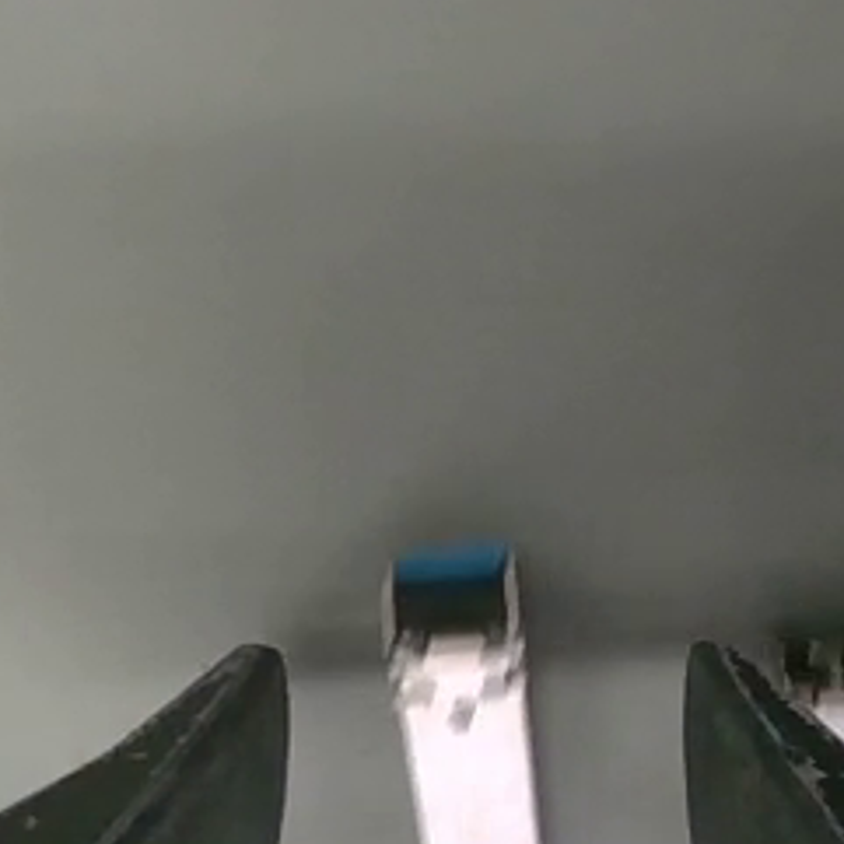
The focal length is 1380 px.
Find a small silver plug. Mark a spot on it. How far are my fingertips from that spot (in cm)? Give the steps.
Where the fingertips would meet: at (483, 674), depth ≈ 14.9 cm
Small silver plug: at (467, 772), depth ≈ 16.1 cm
Forward = object depth - fingertip depth = 16.1 - 14.9 = 1.2 cm
Right of the fingertips ≈ -0.2 cm
Down from the fingertips ≈ 1.3 cm
Straight-line distance = √(forward² + right² + down²) = √(1.2² + (-0.2)² + 1.3²) = 1.8 cm
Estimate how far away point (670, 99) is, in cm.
11.9
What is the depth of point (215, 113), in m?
0.119
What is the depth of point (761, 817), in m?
0.104
